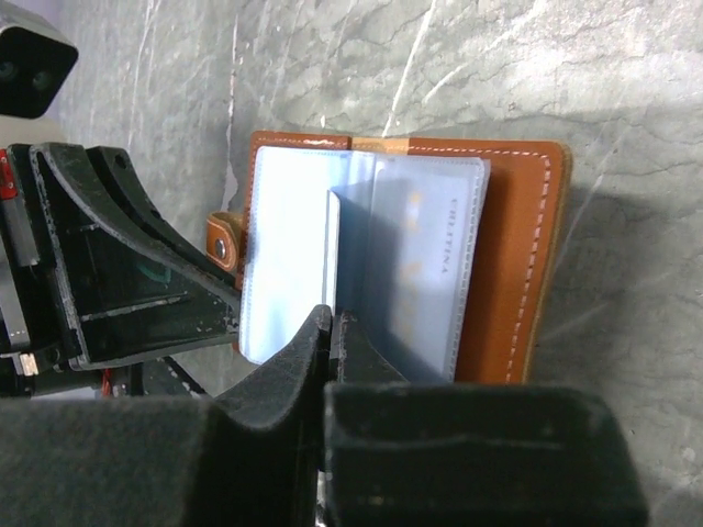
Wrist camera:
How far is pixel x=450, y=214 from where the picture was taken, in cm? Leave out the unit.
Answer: 12.1
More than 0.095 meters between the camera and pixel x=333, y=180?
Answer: Yes
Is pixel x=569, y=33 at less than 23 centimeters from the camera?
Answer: Yes
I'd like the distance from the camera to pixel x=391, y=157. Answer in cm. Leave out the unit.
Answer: 13.9
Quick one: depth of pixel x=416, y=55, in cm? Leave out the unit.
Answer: 15.5
